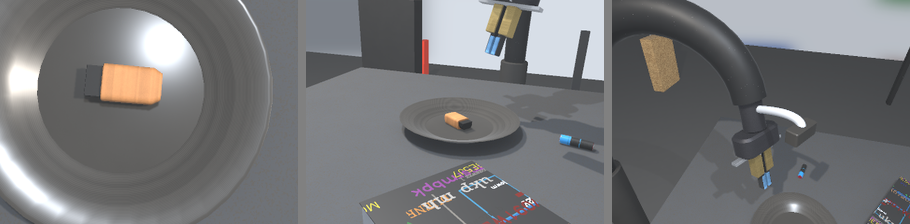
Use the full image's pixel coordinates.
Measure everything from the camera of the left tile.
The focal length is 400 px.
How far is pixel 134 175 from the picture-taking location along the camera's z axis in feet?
0.934

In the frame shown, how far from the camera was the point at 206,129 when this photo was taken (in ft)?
0.937

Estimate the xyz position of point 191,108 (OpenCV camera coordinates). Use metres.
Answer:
(0.031, -0.002, 0.289)

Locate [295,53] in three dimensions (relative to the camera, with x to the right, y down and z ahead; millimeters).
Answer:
(111, -44, 297)

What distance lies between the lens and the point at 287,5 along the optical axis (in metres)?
0.298

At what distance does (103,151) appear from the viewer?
0.286m

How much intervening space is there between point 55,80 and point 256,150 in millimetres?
148

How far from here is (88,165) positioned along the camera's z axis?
0.285m

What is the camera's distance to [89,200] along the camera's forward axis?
0.907 ft

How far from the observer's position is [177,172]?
0.927 feet

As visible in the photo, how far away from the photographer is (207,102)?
0.288 m

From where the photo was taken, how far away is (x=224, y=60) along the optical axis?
0.933 feet

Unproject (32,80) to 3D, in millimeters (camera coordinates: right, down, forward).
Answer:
(-81, -22, 285)
